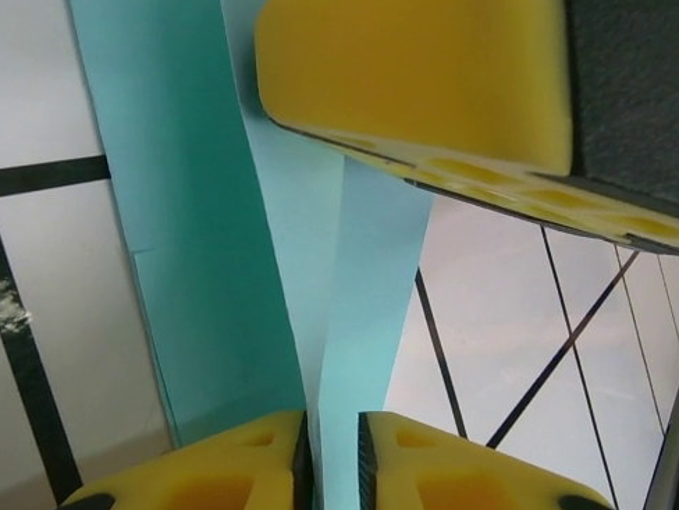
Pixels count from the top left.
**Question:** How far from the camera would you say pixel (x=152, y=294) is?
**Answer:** 91 millimetres.

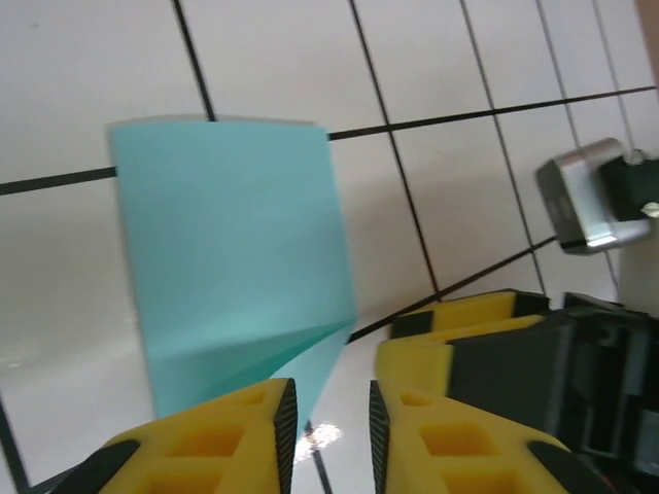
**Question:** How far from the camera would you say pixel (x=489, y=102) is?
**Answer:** 282 millimetres.

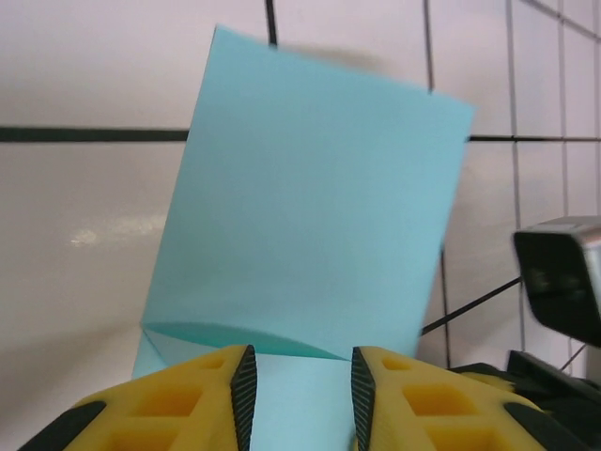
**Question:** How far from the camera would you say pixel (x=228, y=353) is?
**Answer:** 84 millimetres.

